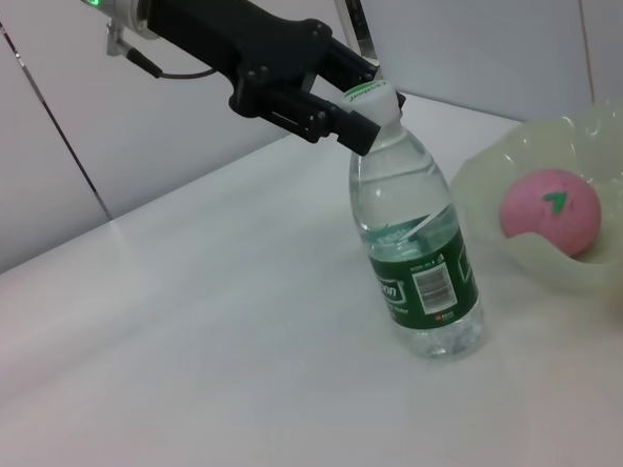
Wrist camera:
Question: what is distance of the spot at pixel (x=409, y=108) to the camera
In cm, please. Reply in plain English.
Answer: The spot at pixel (x=409, y=108) sits 84.6 cm from the camera.

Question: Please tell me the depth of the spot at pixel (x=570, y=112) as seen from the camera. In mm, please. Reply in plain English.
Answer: Measured from the camera, the spot at pixel (x=570, y=112) is 621 mm away.

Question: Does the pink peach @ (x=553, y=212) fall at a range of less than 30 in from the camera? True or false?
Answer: True.

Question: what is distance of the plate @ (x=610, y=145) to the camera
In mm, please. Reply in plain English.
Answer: The plate @ (x=610, y=145) has a depth from the camera of 524 mm.

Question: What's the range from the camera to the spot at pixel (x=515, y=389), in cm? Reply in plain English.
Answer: From the lens, the spot at pixel (x=515, y=389) is about 37.8 cm away.

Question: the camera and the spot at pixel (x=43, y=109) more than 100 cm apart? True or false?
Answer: False.

